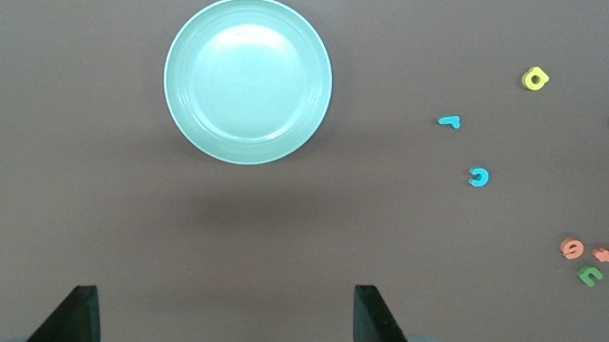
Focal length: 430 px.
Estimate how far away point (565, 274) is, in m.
0.571
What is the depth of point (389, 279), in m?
0.578
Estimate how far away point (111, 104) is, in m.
0.544
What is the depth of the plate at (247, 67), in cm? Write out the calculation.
Physical size: about 19.7 cm
Edge pixels: (164, 80), (331, 80)
Size in pixels = 331 - 164 = 167 px
Depth = focal length * physical size / size in pixels = 430 * 19.7 / 167 = 50.7 cm
